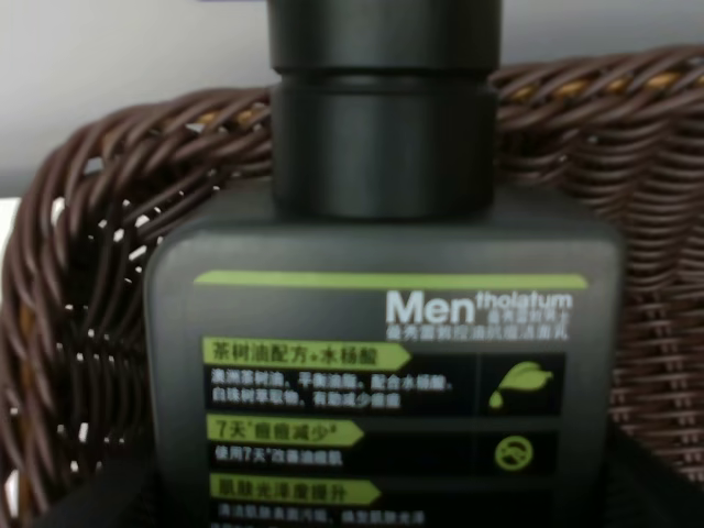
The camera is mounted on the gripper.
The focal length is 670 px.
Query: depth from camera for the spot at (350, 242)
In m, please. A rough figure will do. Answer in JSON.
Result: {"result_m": 0.08}
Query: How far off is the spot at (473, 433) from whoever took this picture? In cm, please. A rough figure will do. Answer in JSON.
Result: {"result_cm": 9}
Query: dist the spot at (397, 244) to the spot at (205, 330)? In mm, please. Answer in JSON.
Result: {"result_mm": 28}
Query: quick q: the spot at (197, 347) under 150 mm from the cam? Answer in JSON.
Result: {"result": true}
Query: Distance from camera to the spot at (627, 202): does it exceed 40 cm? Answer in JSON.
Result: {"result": false}
